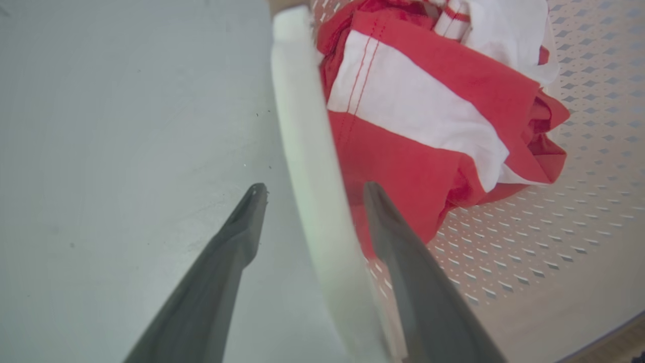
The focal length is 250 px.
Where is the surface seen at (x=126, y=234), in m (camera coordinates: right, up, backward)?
(-0.189, -0.059, -0.233)

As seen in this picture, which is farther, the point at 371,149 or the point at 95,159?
the point at 95,159

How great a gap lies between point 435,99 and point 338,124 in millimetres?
66

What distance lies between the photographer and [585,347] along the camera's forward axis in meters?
0.118

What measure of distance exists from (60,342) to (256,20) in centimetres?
39.0

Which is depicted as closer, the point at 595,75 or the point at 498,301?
the point at 498,301

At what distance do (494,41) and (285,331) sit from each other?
1.073 feet

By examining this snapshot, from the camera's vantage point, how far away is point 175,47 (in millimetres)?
211

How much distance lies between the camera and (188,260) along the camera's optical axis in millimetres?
244

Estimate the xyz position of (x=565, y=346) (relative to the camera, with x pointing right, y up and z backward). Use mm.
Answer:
(130, -92, -122)

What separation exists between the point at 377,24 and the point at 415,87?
4.7 cm

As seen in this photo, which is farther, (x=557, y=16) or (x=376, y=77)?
(x=557, y=16)

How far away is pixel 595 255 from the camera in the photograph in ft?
0.545

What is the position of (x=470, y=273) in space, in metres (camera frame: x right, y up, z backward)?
(0.112, -0.075, -0.183)

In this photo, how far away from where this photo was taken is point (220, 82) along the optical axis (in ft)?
0.725

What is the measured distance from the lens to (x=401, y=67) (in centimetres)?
15.7

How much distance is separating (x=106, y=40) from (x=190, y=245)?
7.78 inches

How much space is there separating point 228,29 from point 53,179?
21.3 cm

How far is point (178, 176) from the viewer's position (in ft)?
0.758

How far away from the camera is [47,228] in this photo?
8.78 inches

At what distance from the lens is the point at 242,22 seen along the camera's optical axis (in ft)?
0.700
